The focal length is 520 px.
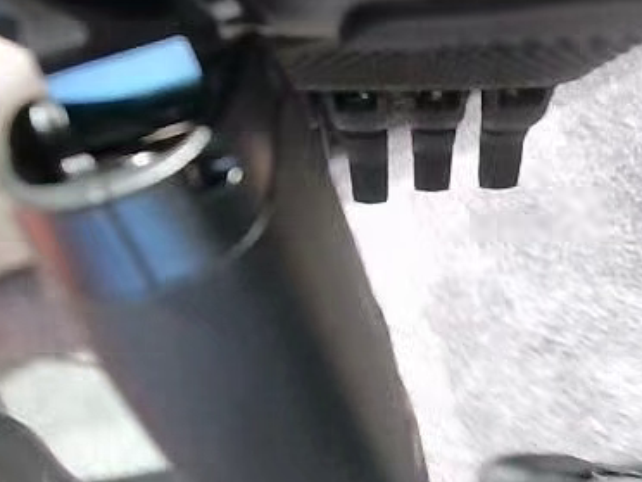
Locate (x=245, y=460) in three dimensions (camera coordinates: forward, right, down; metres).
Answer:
(0.070, -0.010, 0.029)

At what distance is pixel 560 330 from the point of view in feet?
1.790

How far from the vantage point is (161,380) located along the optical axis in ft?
0.208

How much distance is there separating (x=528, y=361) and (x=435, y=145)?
18.64 inches

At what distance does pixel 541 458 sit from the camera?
19.56 inches

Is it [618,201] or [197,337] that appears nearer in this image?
[197,337]

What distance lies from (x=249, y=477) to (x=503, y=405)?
53.2cm

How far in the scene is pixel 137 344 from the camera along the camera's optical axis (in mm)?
60

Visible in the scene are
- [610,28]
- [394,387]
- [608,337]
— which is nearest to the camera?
[610,28]

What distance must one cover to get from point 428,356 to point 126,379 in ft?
1.805

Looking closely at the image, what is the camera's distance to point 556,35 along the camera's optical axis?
5.9cm

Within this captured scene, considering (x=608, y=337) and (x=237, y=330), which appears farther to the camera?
(x=608, y=337)

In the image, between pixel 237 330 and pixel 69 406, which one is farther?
pixel 69 406

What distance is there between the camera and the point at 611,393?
512 mm

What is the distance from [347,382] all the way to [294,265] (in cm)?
2.0

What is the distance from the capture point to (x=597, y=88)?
0.623 m

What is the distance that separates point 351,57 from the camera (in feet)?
0.241

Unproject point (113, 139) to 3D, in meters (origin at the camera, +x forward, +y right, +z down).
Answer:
(0.059, -0.022, -0.011)

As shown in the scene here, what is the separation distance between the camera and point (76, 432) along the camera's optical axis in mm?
696

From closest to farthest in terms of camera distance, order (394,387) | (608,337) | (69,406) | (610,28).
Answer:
1. (610,28)
2. (394,387)
3. (608,337)
4. (69,406)

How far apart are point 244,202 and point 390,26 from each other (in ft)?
0.083

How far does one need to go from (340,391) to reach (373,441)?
0.039ft

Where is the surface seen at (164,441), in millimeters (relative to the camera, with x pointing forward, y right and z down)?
(70, -20, 26)
